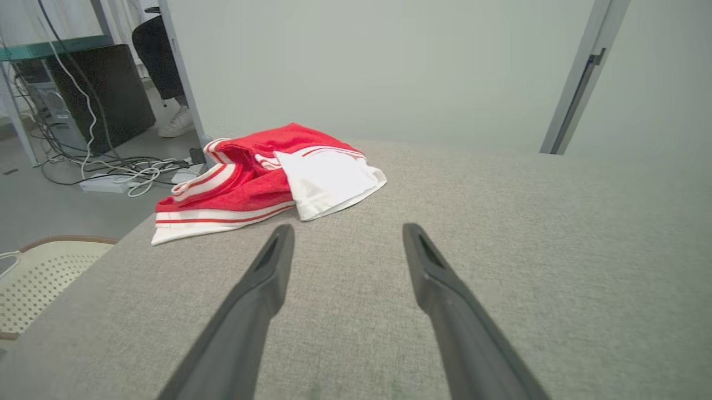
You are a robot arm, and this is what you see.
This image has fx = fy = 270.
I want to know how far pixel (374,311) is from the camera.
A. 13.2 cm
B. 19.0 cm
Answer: B.
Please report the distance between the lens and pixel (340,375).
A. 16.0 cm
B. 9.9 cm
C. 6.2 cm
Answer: A.
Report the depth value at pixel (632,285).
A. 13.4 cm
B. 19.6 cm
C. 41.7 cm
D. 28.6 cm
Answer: B.
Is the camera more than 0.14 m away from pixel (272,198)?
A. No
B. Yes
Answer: B.
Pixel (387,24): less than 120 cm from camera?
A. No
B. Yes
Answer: B.
